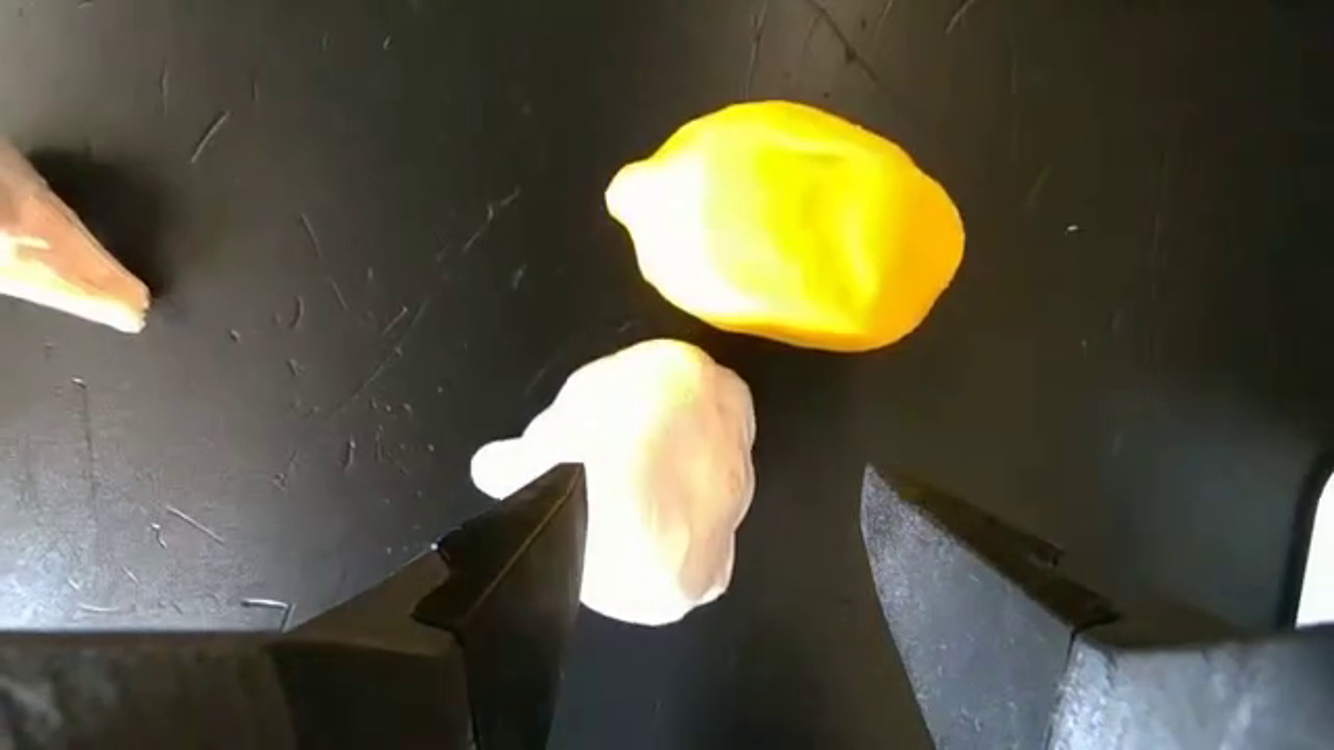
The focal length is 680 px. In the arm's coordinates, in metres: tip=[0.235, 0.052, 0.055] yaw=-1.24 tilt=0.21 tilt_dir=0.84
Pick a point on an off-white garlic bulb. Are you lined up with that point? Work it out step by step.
Off-white garlic bulb: pixel (651, 478)
Spot straight below the gripper: (735, 470)
Error right in the picture ≈ -0.015 m
Error up in the picture ≈ 0.001 m
Picture right, in the arm's axes = (cos(yaw), sin(yaw)) = (cos(-1.24), sin(-1.24)) = (0.325, -0.946)
Picture up, in the arm's axes = (-sin(yaw), cos(yaw)) = (0.946, 0.325)
Move = error right × picture right + error up × picture up = -0.015 × (0.325, -0.946) + 0.001 × (0.946, 0.325) = (-0.004, 0.015) m
New position = tip + move = (0.235, 0.052) + (-0.004, 0.015) = (0.231, 0.067) m
Length of the move = √((-0.004)² + 0.015²) = 0.016 m
Lined up (within 0.02 m)? 0.016 < 0.02, so yes
